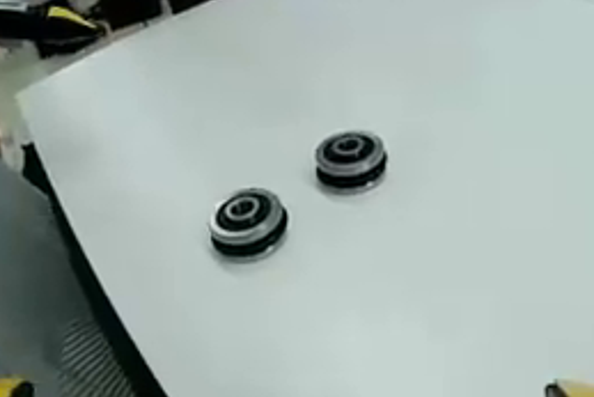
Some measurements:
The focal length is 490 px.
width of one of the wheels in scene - 1.7 inches
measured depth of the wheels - 10.0 inches
